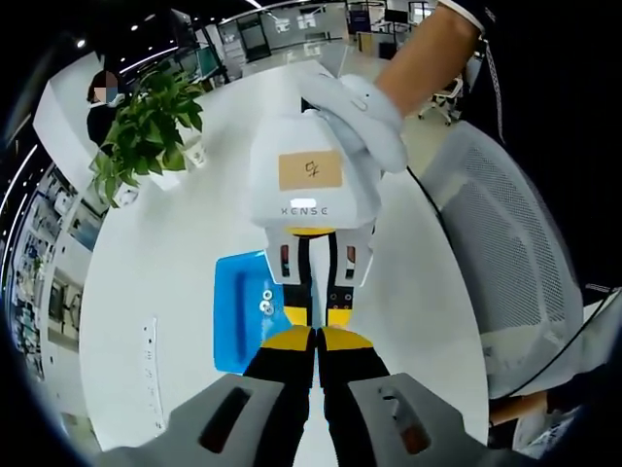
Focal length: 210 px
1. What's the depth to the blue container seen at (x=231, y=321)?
27.4 centimeters
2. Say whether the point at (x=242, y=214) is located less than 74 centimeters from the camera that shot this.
yes
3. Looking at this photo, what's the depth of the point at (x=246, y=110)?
70.7 centimeters
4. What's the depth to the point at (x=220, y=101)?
89.7 centimeters
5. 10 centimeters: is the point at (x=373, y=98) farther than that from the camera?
no
